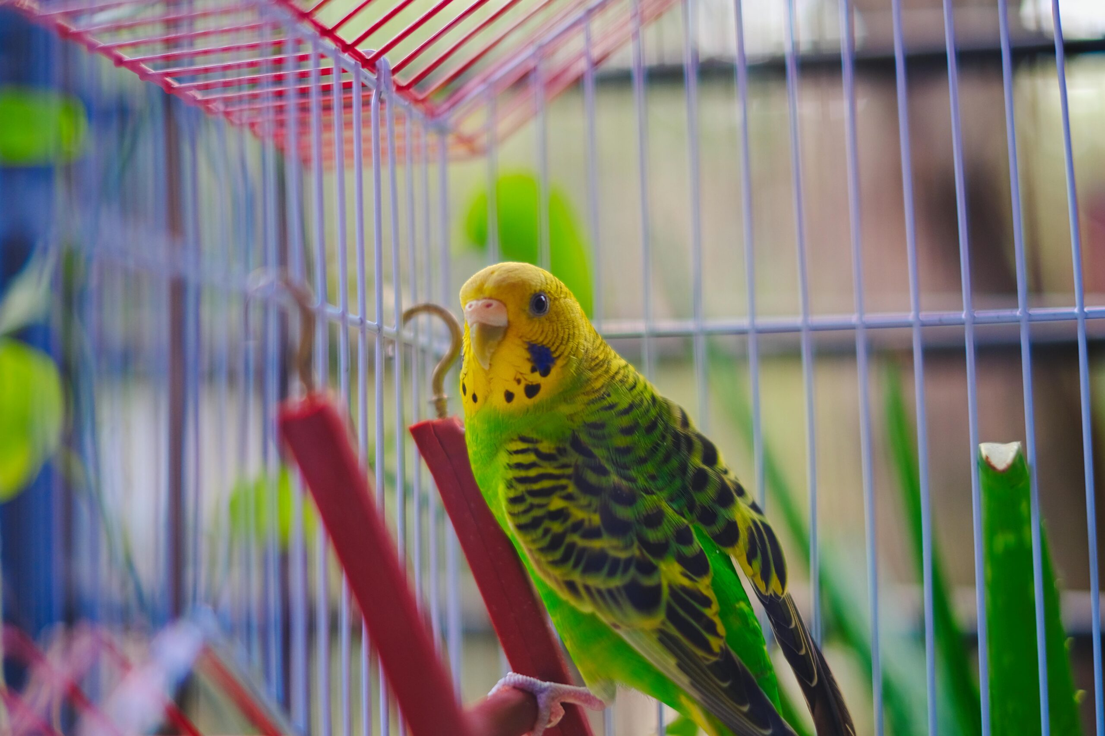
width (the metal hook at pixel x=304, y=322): 0.5 inches.
